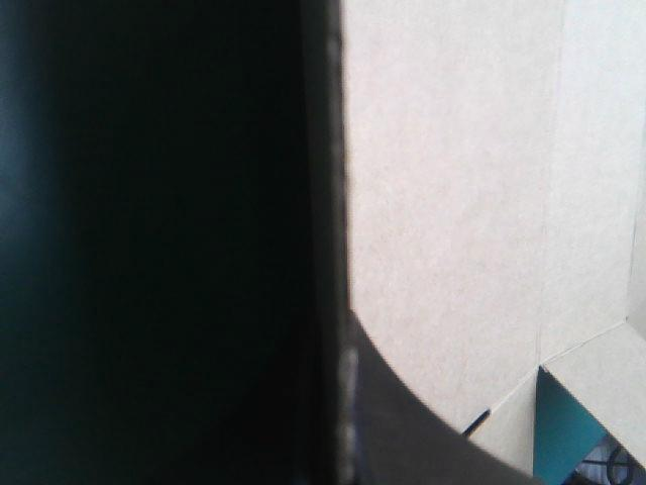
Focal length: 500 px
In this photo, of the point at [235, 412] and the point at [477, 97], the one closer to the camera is the point at [235, 412].
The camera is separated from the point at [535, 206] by 0.279 m.
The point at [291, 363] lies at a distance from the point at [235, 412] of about 0.017 m.
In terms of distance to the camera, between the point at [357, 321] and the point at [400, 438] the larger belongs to the point at [357, 321].
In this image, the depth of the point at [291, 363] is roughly 0.092 m.
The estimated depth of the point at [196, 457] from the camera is 0.065 m.
